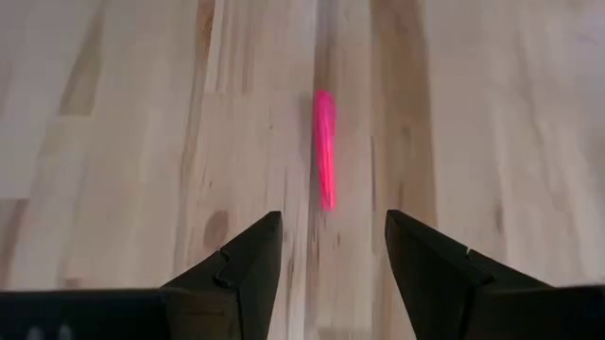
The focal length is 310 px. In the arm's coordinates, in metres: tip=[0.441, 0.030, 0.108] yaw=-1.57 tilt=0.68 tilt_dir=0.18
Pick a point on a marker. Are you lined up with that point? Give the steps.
Marker: pixel (323, 149)
Where the gripper would land if lowered vertically: (345, 243)
Gap right in the image ~ -0.013 m
Gap up in the image ~ 0.063 m
Image right, in the arm's axes = (cos(yaw), sin(yaw)) = (cos(-1.57), sin(-1.57)) = (0.001, -1.000)
Image up, in the arm's axes = (-sin(yaw), cos(yaw)) = (1.000, 0.001)
Move = gap right * image right + gap up * image up = -0.013 * (0.001, -1.000) + 0.063 * (1.000, 0.001) = (0.063, 0.013) m
Target = tip + move = (0.441, 0.030) + (0.063, 0.013) = (0.504, 0.043) m
Distance to move = sqrt(0.063**2 + 0.013**2) = 0.064 m
Lined up (within 0.02 m)? 0.064 >= 0.02, so no
